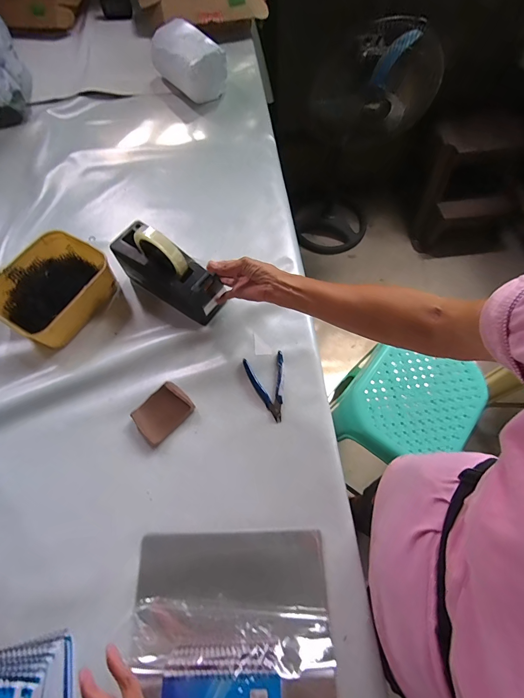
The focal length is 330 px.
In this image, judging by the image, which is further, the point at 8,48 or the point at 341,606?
the point at 8,48

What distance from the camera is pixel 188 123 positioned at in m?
0.887

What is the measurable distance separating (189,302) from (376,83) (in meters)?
1.088

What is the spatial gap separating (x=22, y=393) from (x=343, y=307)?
55.9cm

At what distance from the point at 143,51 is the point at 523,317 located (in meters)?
1.445

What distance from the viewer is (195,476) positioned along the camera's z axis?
1.681ft

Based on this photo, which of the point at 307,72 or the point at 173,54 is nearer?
the point at 173,54

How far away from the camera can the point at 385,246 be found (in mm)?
1756

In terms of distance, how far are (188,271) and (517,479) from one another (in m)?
0.525

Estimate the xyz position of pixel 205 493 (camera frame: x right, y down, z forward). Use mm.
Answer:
(-86, 222, 502)

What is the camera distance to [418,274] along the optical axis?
1726 mm

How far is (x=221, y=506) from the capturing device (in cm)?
49.4

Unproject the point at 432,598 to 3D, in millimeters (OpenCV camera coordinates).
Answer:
(163, 238, 312)

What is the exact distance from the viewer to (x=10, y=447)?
530 millimetres

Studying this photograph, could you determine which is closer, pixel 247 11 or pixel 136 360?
pixel 136 360

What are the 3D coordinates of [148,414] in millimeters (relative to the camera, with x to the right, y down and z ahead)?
(-183, 106, 525)

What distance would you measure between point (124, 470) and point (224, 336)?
273 mm

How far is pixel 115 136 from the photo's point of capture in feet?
2.839

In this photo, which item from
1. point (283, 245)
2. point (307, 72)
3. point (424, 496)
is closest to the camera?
point (424, 496)

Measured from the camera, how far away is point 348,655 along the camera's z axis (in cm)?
41.8

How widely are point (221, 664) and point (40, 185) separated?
0.990 metres

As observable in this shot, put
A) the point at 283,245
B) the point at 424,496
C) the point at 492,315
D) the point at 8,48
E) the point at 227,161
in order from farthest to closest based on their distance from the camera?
the point at 8,48 → the point at 227,161 → the point at 283,245 → the point at 424,496 → the point at 492,315

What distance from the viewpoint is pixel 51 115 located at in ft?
2.937
